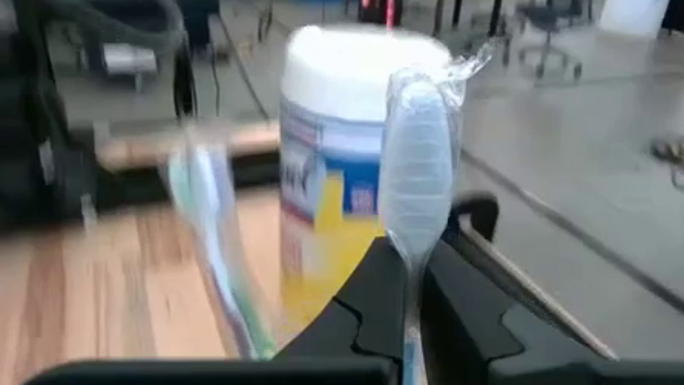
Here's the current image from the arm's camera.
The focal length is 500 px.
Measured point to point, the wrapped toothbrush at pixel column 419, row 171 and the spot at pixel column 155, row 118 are 9.8 feet apart.
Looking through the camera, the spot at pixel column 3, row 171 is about 1.5 feet away.
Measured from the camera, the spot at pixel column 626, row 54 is 16.3 feet away.
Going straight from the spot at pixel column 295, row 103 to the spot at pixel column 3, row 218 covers 1.1 feet.
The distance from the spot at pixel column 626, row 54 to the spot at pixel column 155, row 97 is 15.1 feet.
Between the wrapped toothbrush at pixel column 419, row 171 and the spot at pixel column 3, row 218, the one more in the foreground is the wrapped toothbrush at pixel column 419, row 171.
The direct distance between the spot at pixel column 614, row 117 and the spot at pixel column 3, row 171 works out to 12.1 feet.
